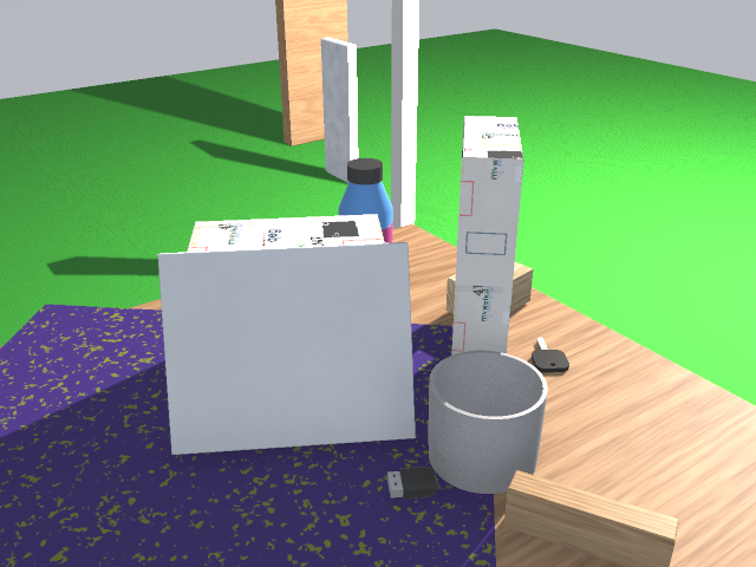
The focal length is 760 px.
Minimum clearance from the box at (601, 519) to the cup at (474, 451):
0.01 m
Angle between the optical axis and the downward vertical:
62°
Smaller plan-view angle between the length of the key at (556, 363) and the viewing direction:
4°
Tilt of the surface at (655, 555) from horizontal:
90°
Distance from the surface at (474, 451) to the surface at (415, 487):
0.04 m
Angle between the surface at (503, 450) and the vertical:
1°
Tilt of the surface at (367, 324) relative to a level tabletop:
68°
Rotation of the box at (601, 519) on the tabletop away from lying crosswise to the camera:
26°
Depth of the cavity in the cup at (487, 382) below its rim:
0.06 m
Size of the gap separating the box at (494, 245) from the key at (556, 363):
0.03 m
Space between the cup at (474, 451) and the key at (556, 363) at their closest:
0.08 m
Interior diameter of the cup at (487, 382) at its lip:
0.07 m
